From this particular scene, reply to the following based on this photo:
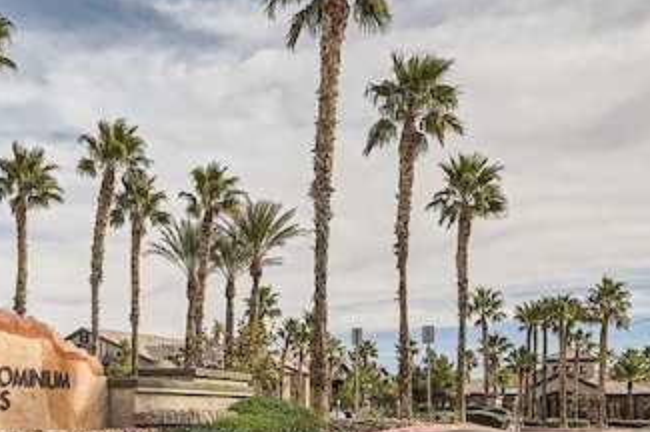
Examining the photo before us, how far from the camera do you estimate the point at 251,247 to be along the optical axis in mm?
44761

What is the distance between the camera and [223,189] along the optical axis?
43553mm

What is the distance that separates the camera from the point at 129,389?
1403 centimetres

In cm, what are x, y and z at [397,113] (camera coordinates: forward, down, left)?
(3526, -418, -287)

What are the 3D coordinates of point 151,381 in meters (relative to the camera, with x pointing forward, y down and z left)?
(14.54, 2.96, 3.12)

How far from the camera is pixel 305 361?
7499 centimetres

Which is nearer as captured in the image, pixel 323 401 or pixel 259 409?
pixel 259 409

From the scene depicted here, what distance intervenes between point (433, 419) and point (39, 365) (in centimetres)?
3412

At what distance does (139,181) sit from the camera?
153 ft

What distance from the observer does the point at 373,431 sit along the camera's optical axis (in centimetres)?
2365

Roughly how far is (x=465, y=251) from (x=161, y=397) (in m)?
29.9

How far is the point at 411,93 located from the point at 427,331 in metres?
9.70

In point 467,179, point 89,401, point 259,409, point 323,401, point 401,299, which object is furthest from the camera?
point 467,179

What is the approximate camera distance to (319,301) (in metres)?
23.6

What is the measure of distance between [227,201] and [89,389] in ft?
100

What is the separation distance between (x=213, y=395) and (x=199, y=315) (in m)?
25.2

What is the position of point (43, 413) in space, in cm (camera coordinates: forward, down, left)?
(1220, 302, 432)

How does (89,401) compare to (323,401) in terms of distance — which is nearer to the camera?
(89,401)

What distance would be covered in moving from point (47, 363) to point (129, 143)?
1214 inches

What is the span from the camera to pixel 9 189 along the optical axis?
43.5 metres

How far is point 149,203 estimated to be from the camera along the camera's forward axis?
48.2 metres

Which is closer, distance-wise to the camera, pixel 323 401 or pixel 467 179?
pixel 323 401

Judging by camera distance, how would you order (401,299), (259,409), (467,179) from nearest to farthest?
(259,409) < (401,299) < (467,179)
